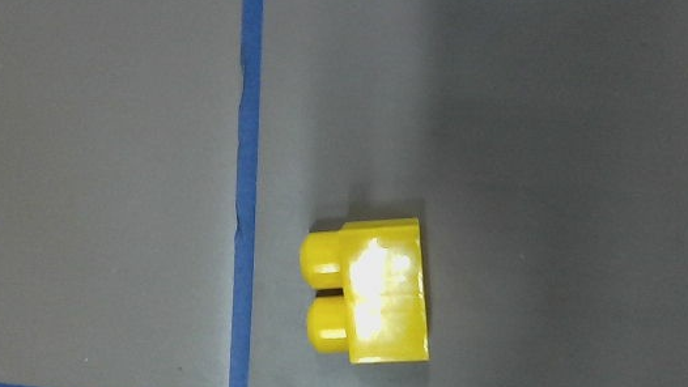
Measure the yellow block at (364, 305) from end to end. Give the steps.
True size: about 6.5 cm
Opposite edges: (357, 223), (369, 362)
Size in the image = sqrt((369 - 357)^2 + (362 - 223)^2) = 140 px
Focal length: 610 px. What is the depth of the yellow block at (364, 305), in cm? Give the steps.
Distance = focal length * true size / size in the image = 610 * 6.5 / 140 = 28.3 cm
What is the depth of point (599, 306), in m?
0.302
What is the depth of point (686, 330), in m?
0.302
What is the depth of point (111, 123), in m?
0.299
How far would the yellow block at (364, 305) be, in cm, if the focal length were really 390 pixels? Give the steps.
Distance = focal length * true size / size in the image = 390 * 6.5 / 140 = 18.1 cm
